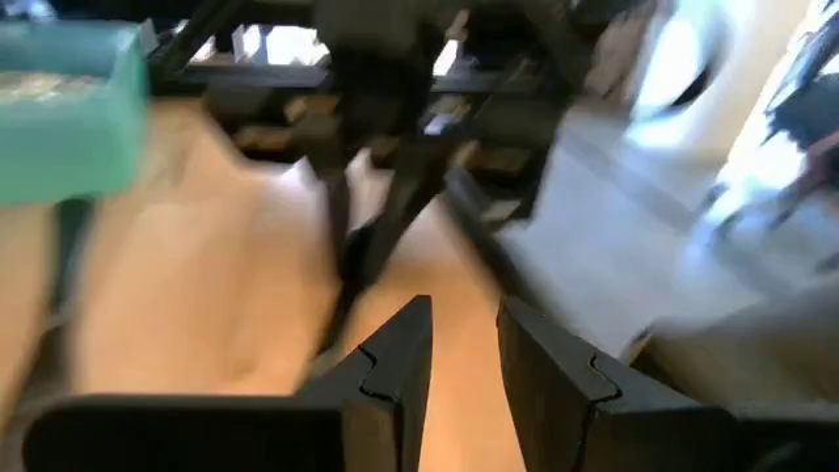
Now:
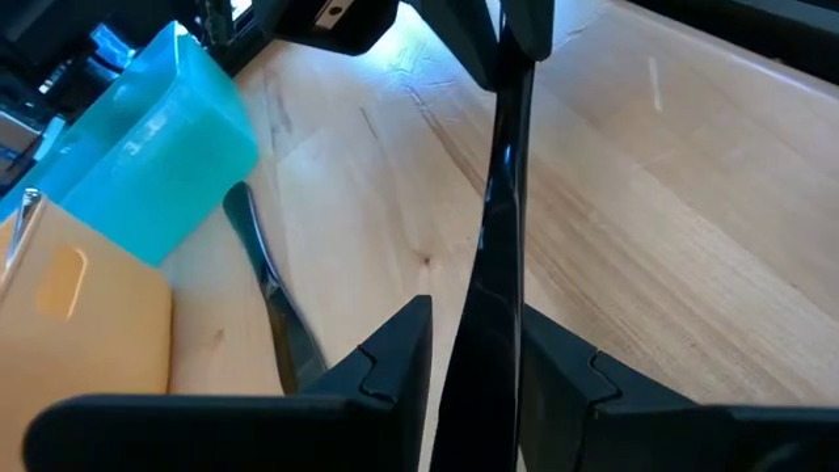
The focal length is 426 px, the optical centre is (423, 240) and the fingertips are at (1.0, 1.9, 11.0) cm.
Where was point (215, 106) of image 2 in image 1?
[119, 121]
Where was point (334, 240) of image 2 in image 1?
[159, 312]
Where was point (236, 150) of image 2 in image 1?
[112, 164]
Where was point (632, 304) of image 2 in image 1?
out of view
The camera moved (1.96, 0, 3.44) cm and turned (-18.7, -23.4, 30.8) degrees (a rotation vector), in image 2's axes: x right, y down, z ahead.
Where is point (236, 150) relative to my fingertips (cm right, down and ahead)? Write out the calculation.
Match in image 1: (112, 164)
Lens distortion: small
Corrected for the turn = (112, 164) rotated by (18.7, 23.4, -30.8) degrees = (283, 154)
Shift in x = 283 - 236 = 47 px
Pixels from centre = 283 - 423 = -140 px
Depth = (focal length × move right - pixels from centre × move ahead) / shift = (426 × 1.96 - (-140) × 3.44) / 47 = (834.96 - (-481.6)) / 47 = 1316.56 / 47 = 28.0 cm
Right of the camera = (x - centre x) × depth / focal length = (236 - 423) × 28.0 / 426 = -12.3 cm
Down from the camera = (y - centre y) × depth / focal length = (150 - 240) × 28.0 / 426 = -5.9 cm
Offset = (right, down, depth) - fingertips = (-12.3, -5.9, 28.0) - (1.0, 1.9, 11.0) = (-13.3, -7.8, 17.0) cm
Between the fingers? no
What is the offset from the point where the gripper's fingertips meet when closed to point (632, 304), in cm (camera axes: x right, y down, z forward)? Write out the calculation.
Match in image 1: out of view, so can't triangulate
Estimated depth ≈ 11.3 cm
Right of the camera = (x - centre x) × depth / focal length = (632 - 423) × 11.3 / 426 = 5.5 cm
Down from the camera = (y - centre y) × depth / focal length = (304 - 240) × 11.3 / 426 = 1.7 cm
Offset = (right, down, depth) - fingertips = (5.5, 1.7, 11.3) - (1.0, 1.9, 11.0) = (4.5, -0.2, 0.3) cm
Between the fingers? maybe
